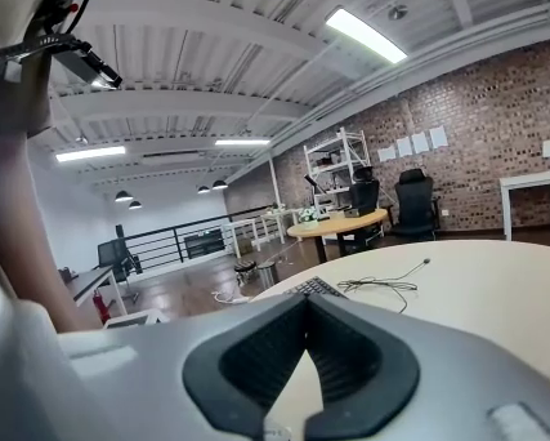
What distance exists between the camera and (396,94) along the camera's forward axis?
225.6cm

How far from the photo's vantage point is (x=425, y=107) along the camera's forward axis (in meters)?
1.971

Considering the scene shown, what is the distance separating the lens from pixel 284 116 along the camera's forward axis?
11.104 ft

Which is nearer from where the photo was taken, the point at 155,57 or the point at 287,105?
the point at 155,57

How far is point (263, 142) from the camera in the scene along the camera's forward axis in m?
4.074

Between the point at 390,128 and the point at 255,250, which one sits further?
the point at 255,250

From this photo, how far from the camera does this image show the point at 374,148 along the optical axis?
2.897 metres

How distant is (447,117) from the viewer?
5.784ft

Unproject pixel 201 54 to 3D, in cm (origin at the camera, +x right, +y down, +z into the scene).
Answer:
(-97.6, -193.9, 183.2)

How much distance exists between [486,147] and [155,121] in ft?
17.515

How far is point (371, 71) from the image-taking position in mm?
2374

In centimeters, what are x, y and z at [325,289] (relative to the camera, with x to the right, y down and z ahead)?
(14.0, 20.2, 53.6)

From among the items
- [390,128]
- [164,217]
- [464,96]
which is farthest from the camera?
[164,217]

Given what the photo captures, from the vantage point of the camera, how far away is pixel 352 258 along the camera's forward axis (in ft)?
2.546

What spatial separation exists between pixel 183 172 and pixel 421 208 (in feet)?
20.235

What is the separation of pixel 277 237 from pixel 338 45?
450.0 cm

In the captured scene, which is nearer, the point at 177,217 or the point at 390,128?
the point at 390,128

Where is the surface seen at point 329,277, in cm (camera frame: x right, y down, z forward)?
(18.8, 20.8, 66.3)

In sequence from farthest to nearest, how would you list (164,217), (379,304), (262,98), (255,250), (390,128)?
1. (164,217)
2. (255,250)
3. (262,98)
4. (390,128)
5. (379,304)

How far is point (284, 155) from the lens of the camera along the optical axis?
16.456 ft

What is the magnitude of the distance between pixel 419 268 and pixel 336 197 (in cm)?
356.0

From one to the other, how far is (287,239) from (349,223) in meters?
3.558

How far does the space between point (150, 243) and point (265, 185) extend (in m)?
3.504
